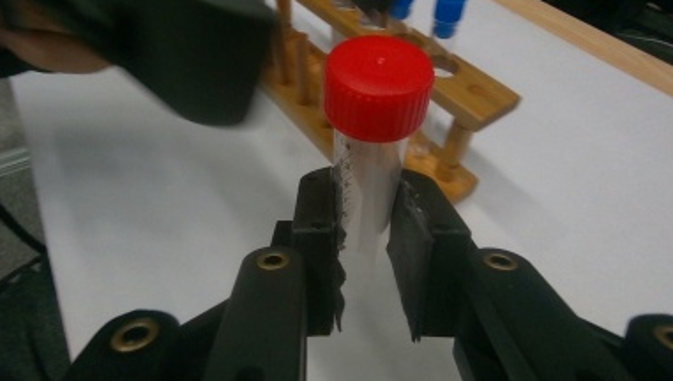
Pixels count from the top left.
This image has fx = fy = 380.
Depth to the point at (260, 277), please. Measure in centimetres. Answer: around 6.5 centimetres
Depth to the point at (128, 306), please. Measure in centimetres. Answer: around 21.3 centimetres
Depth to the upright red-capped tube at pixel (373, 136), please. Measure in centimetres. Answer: around 6.1 centimetres
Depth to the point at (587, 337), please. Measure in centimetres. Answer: around 5.2 centimetres
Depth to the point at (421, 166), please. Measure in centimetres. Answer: around 26.9 centimetres
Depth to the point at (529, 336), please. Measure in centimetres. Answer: around 5.3 centimetres
